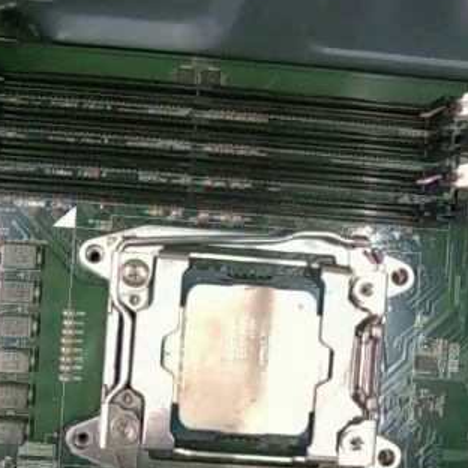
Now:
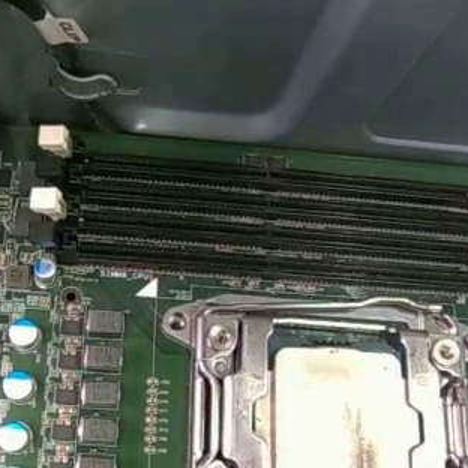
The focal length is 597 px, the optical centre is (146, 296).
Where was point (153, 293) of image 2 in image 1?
[72, 223]
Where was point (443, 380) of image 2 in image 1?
[360, 317]
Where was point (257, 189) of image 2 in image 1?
[186, 109]
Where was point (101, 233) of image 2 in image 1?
[16, 161]
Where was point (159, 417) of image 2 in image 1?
[74, 347]
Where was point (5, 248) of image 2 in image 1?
out of view
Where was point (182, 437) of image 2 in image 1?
[96, 366]
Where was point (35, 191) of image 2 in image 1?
out of view
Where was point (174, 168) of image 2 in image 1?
[97, 85]
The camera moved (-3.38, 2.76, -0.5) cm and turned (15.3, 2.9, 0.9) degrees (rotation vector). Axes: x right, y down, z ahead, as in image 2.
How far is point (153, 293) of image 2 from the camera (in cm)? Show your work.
In image 1: (72, 223)
Lens distortion: small
Corrected for the turn = (72, 223) rotated by (-15.3, -2.9, -0.9) degrees = (41, 385)
Disparity in x = 41 - 153 = -112 px
Pixels from centre = 41 - 146 = -105 px
Depth = (focal length × move right - pixels from centre × move ahead) / disparity = (597 × (-3.38) - (-105) × (-0.5)) / (-112) = (-2017.86 - 52.5) / (-112) = -2070.36 / (-112) = 18.5 cm
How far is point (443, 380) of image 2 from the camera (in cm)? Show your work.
In image 1: (360, 317)
Lens distortion: small
Corrected for the turn = (360, 317) rotated by (-15.3, -2.9, -0.9) degrees = (337, 477)
Disparity in x = 337 - 443 = -106 px
Pixels from centre = 337 - 146 = 191 px
Depth = (focal length × move right - pixels from centre × move ahead) / disparity = (597 × (-3.38) - 191 × (-0.5)) / (-106) = (-2017.86 - (-95.5)) / (-106) = -1922.36 / (-106) = 18.1 cm
